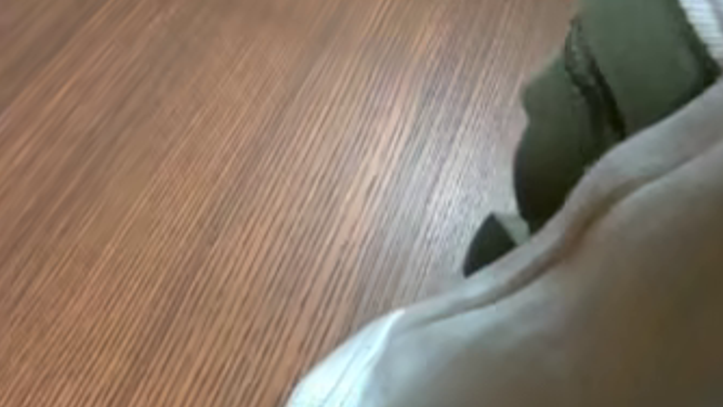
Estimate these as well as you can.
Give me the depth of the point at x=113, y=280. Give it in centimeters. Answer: 25.0 centimeters
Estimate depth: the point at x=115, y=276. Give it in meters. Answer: 0.251 meters
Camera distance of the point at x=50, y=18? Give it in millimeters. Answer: 322 millimeters
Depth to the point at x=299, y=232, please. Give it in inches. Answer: 10.5 inches
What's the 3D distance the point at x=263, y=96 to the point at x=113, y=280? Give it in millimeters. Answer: 101 millimeters
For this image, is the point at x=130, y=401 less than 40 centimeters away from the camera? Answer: yes
